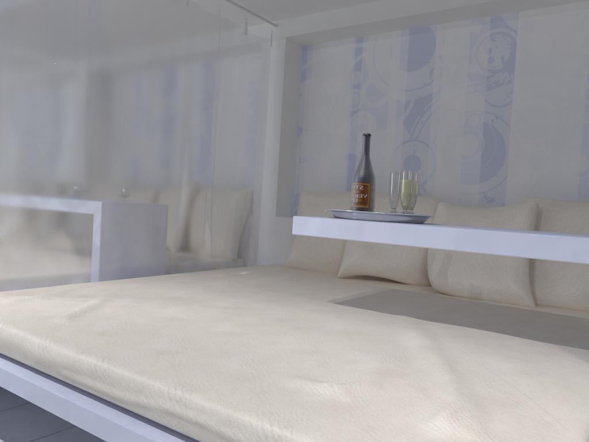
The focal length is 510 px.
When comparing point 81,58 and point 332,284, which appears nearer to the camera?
point 81,58

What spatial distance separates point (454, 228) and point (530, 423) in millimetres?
634

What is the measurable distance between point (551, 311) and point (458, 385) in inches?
50.6

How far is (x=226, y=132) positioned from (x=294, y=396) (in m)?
2.25

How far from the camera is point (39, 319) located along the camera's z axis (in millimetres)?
1544

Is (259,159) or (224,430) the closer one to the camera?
(224,430)

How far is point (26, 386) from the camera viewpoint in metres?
1.32

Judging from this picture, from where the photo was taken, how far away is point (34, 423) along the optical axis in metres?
1.72

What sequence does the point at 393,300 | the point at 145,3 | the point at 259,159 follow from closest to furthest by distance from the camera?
1. the point at 393,300
2. the point at 145,3
3. the point at 259,159

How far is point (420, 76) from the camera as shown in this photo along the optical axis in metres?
3.03

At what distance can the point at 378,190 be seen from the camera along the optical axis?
318cm

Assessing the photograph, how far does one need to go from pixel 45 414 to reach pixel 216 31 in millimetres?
2167

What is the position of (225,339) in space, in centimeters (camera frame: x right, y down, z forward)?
(-19, 33, 142)

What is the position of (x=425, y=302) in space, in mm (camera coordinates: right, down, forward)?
(571, 353, 2215)

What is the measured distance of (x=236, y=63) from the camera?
10.2 ft

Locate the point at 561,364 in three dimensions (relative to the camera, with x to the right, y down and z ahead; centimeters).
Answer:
(71, 38, 135)

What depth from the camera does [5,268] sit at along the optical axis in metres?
2.08

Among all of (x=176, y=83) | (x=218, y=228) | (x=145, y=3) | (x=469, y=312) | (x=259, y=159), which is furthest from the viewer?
(x=259, y=159)

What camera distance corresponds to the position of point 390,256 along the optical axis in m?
2.72

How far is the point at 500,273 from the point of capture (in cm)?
233

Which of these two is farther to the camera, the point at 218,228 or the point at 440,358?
the point at 218,228

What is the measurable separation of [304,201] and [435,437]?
2.35 meters

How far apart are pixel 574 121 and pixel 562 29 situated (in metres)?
0.48
